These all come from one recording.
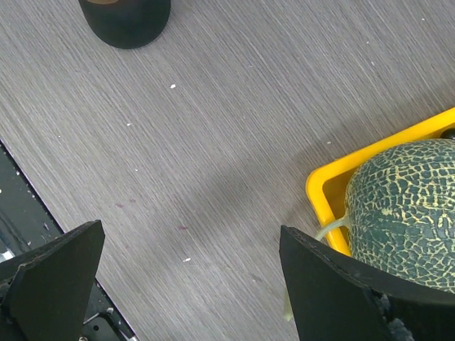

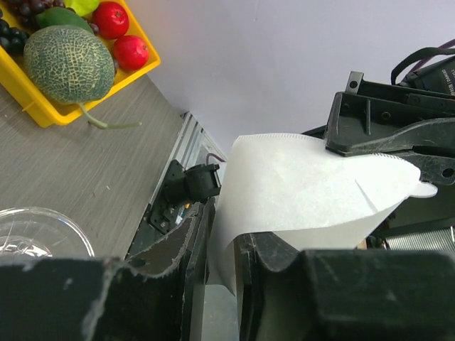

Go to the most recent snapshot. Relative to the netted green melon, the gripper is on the right.
